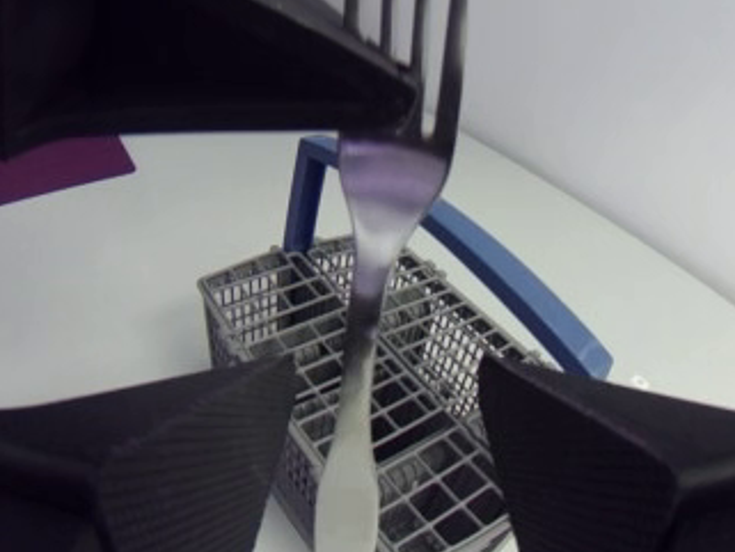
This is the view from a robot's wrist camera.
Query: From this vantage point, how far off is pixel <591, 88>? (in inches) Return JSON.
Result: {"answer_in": 26.9}
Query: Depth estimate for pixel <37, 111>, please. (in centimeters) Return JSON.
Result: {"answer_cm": 8.8}
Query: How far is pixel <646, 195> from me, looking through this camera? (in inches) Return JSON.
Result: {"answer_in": 26.3}
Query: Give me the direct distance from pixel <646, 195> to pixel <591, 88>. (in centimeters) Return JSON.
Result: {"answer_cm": 17.9}
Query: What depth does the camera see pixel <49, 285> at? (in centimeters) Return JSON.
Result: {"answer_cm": 45.2}
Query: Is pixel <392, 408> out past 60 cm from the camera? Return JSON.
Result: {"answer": false}
